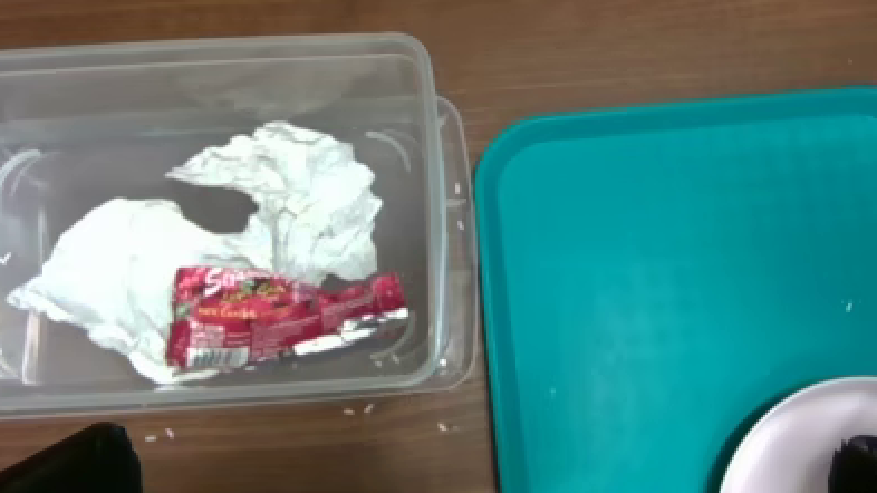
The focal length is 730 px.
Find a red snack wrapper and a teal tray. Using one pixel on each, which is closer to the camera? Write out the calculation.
Red snack wrapper: at (253, 317), depth ≈ 41.5 cm
Teal tray: at (724, 246), depth ≈ 46.2 cm
Compare the depths: 41.5 < 46.2
Closer to the camera: red snack wrapper
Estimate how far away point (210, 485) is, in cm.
42.8
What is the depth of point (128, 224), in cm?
43.6
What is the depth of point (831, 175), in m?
0.474
